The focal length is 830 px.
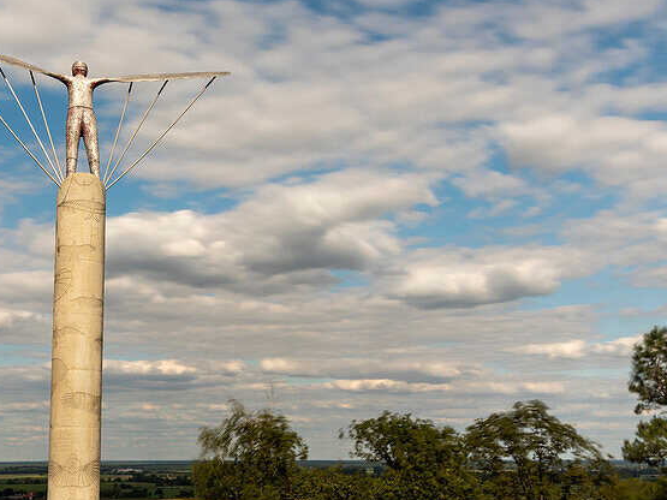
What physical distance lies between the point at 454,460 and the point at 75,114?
18.9 meters

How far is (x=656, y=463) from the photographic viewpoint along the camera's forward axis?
28001 mm

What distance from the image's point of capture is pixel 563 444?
4371 centimetres

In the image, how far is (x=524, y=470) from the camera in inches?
1707

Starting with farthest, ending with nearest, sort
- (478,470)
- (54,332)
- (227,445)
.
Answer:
(478,470) > (227,445) > (54,332)

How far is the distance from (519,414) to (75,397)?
3265 centimetres

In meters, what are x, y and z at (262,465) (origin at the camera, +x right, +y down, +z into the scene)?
(-3.11, 9.34, 35.46)

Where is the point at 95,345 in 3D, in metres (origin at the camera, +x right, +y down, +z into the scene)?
(-4.86, 1.95, 16.36)

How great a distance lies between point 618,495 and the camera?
122ft

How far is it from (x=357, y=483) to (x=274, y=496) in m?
3.50

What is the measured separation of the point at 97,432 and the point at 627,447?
60.4ft

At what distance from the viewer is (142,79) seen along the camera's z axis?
1880 cm

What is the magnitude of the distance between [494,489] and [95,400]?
95.4 ft

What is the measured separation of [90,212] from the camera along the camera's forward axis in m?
16.8

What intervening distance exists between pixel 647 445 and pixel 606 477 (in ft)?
58.1

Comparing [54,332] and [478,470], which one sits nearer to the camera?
[54,332]

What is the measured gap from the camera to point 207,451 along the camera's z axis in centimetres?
3556

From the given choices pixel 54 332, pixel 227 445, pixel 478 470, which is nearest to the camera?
pixel 54 332

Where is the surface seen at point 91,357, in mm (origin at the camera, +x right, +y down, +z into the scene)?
(-4918, 2191, 16275)

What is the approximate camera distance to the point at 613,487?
4040cm

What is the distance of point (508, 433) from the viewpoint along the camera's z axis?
44.0 metres

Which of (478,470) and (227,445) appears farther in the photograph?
(478,470)
